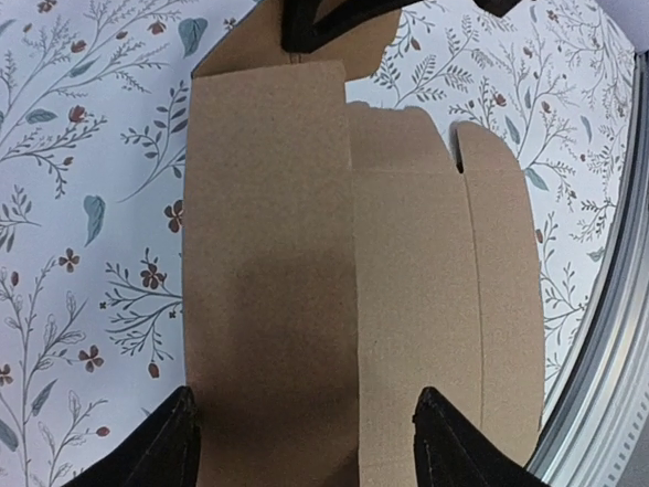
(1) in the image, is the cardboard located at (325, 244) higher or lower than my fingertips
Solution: The cardboard located at (325, 244) is higher in the image.
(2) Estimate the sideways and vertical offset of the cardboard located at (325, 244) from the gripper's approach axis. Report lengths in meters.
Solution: The gripper should go 0.005 m right and 0.038 m up.
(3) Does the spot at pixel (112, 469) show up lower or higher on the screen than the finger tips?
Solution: The spot at pixel (112, 469) is lower in the photo.
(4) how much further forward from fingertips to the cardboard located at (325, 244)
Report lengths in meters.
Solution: About 0.025 m along the axis.
